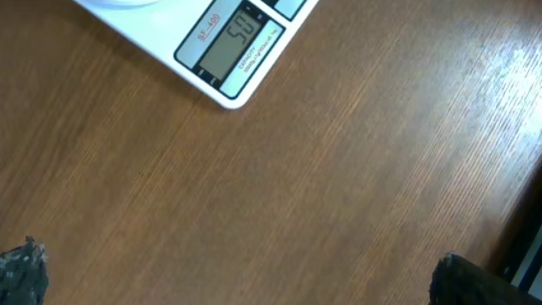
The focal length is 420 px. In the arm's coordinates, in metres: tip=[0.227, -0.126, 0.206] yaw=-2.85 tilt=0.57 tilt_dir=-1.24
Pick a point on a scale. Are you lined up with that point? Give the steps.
Scale: pixel (209, 3)
Spot straight below the gripper: (250, 206)
Gap right in the picture ≈ -0.031 m
Gap up in the picture ≈ 0.147 m
Picture right, in the arm's axes = (cos(yaw), sin(yaw)) = (cos(-2.85), sin(-2.85)) = (-0.958, -0.287)
Picture up, in the arm's axes = (-sin(yaw), cos(yaw)) = (0.287, -0.958)
Move = gap right × picture right + gap up × picture up = -0.031 × (-0.958, -0.287) + 0.147 × (0.287, -0.958) = (0.072, -0.132) m
Target = tip + move = (0.227, -0.126) + (0.072, -0.132) = (0.299, -0.258) m
Distance to move = √(0.072² + (-0.132)²) = 0.150 m
Lined up (within 0.02 m)? 0.150 ≥ 0.02, so no
